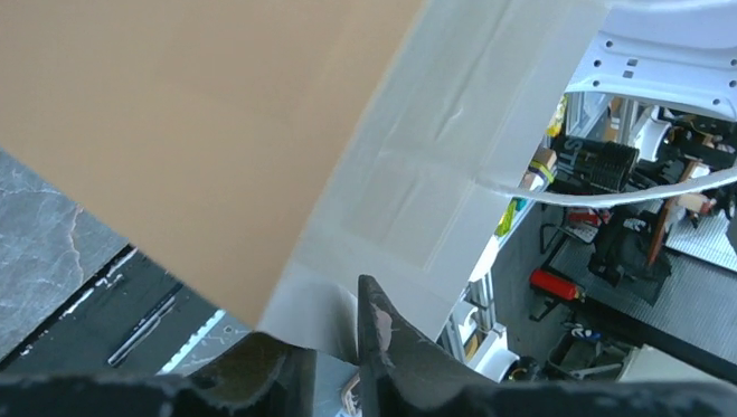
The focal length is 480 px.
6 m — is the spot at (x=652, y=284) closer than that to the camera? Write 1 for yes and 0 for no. 1
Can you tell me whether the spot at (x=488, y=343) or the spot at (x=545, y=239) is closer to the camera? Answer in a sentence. Of the spot at (x=488, y=343) and the spot at (x=545, y=239), the shallower in depth is the spot at (x=488, y=343).
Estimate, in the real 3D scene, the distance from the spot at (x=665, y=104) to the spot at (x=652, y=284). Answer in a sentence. The vector from the spot at (x=665, y=104) to the spot at (x=652, y=284) has a length of 3.97 m.
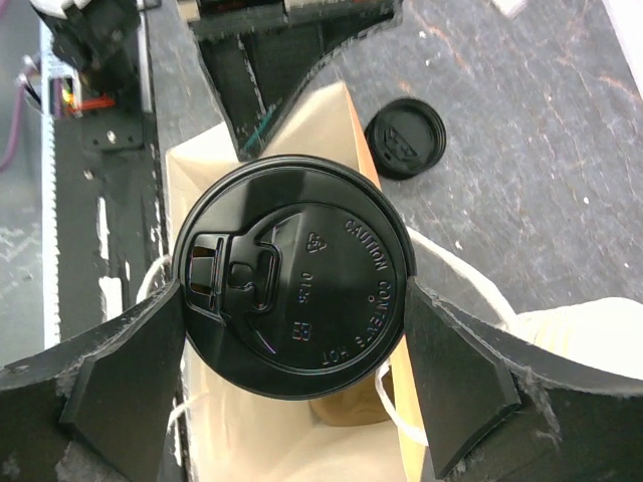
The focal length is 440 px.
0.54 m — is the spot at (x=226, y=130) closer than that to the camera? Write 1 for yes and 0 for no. 1
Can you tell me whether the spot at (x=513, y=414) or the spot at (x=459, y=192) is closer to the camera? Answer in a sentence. Of the spot at (x=513, y=414) and the spot at (x=459, y=192), the shallower in depth is the spot at (x=513, y=414).
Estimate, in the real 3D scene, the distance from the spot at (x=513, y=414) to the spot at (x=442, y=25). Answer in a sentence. The vector from the spot at (x=513, y=414) to the spot at (x=442, y=25) has a length of 0.68 m.
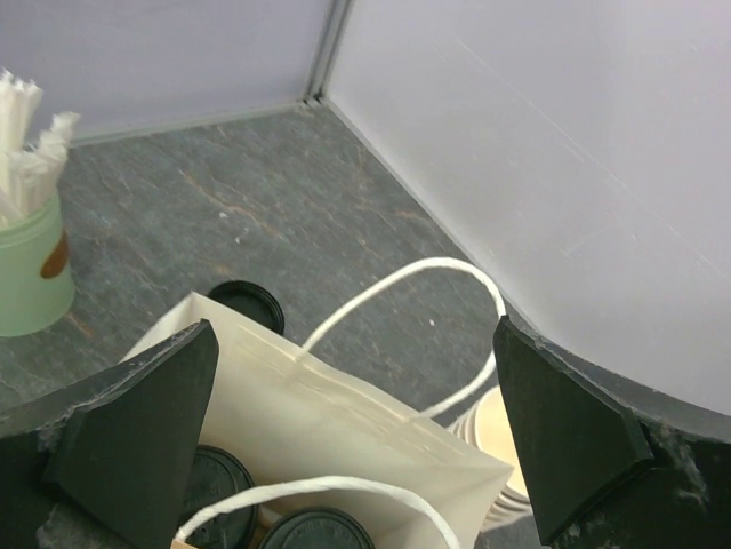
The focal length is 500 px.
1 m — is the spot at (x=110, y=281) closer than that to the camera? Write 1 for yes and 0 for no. 1
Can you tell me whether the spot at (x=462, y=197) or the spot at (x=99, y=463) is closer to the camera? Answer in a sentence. Of the spot at (x=462, y=197) and the spot at (x=99, y=463), the shallower in depth is the spot at (x=99, y=463).
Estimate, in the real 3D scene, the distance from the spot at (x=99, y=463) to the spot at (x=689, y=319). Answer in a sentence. The vector from the spot at (x=99, y=463) to the spot at (x=689, y=319) has a length of 0.69 m.
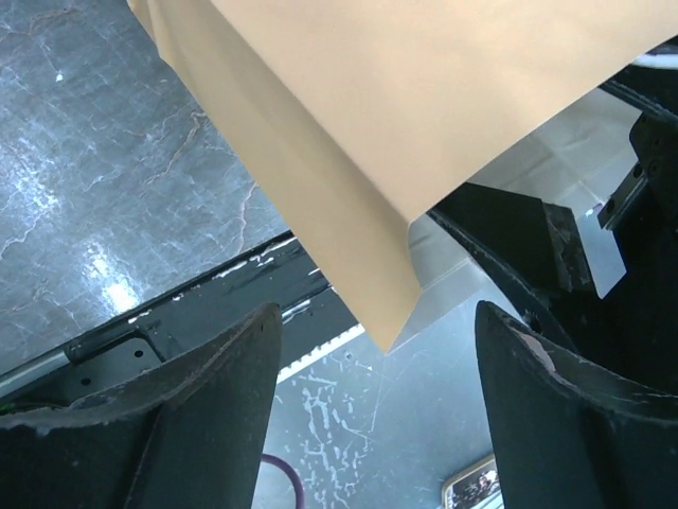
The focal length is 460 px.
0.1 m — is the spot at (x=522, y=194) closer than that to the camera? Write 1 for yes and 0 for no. 0
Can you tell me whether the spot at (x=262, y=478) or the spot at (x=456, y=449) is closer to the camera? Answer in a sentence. Of the spot at (x=262, y=478) and the spot at (x=456, y=449), the shallower in depth is the spot at (x=262, y=478).
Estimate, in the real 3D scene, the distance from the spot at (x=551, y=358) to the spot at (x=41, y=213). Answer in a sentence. The vector from the spot at (x=551, y=358) to the spot at (x=41, y=213) has a length of 0.33 m.
